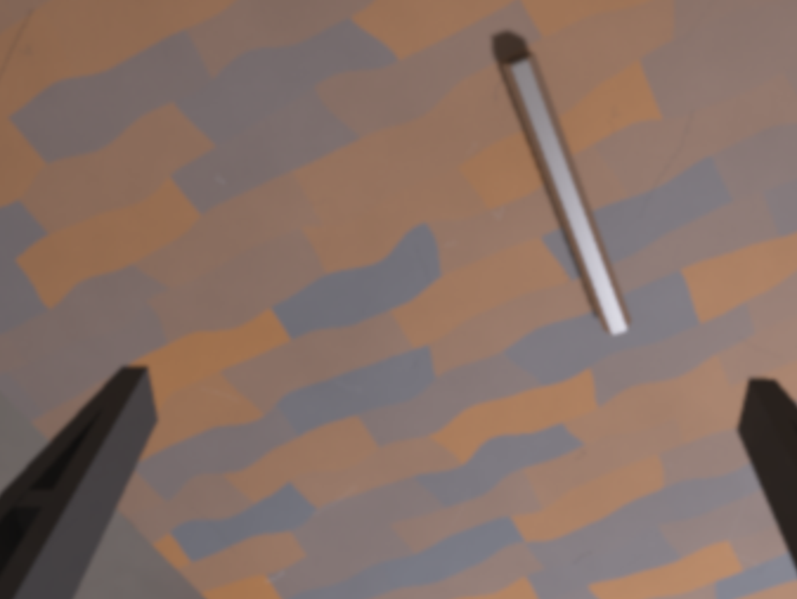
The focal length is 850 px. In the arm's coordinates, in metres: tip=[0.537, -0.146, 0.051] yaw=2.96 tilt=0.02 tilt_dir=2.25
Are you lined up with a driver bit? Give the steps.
Driver bit: pixel (566, 188)
Spot straight below the gripper: (446, 138)
Gap right in the image ≈ 0.027 m
Gap up in the image ≈ -0.009 m
Image right, in the arm's axes = (cos(yaw), sin(yaw)) = (cos(2.96), sin(2.96)) = (-0.984, 0.181)
Image up, in the arm's axes = (-sin(yaw), cos(yaw)) = (-0.181, -0.984)
Move = gap right × image right + gap up × image up = 0.027 × (-0.984, 0.181) + (-0.009) × (-0.181, -0.984) = (-0.025, 0.014) m
Goal = tip + move = (0.537, -0.146) + (-0.025, 0.014) = (0.512, -0.132) m
Distance to move = √((-0.025)² + 0.014²) = 0.029 m
Lined up (within 0.02 m)? 0.029 ≥ 0.02, so no
